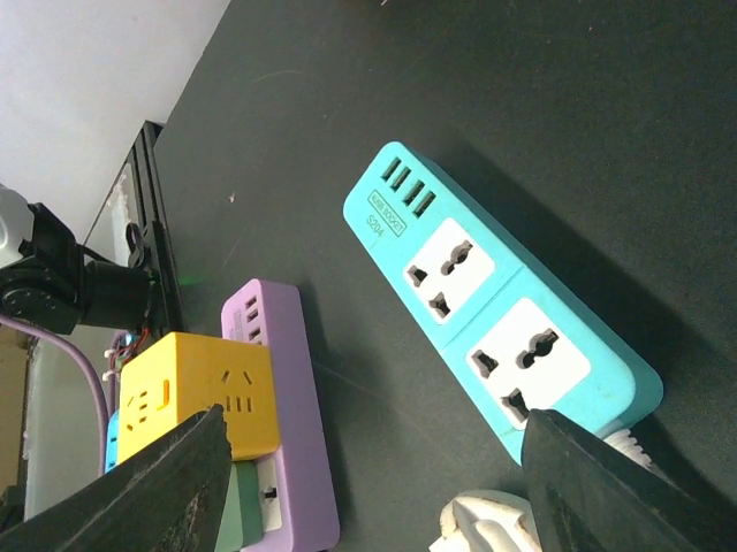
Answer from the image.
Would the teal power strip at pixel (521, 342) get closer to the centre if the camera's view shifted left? No
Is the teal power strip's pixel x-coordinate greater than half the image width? Yes
